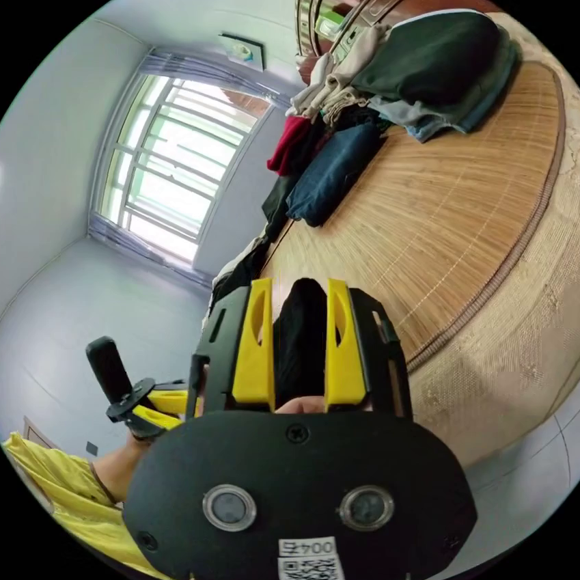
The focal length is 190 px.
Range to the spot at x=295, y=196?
Around 73.1 centimetres.

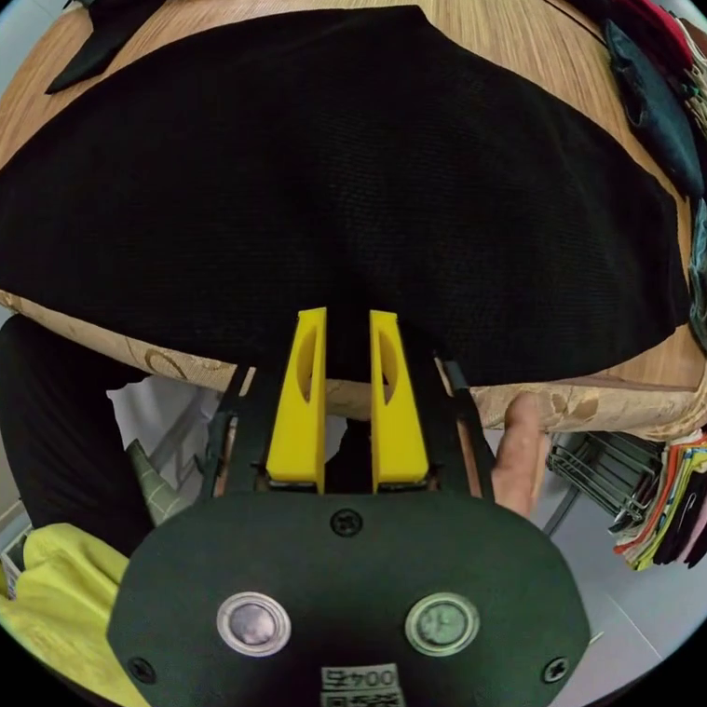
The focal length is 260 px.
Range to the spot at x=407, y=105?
Around 15.9 centimetres.

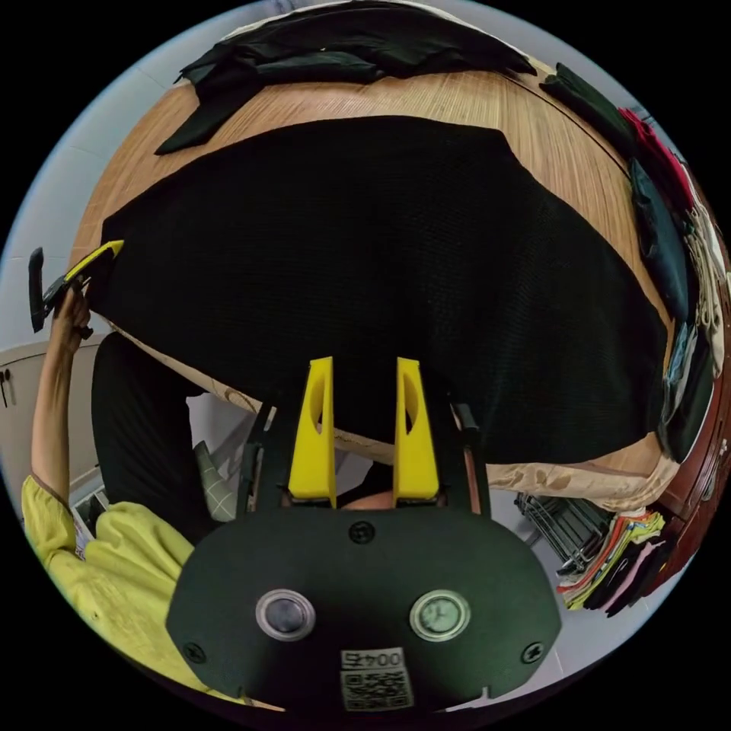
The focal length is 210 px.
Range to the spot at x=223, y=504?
Around 37.4 centimetres.

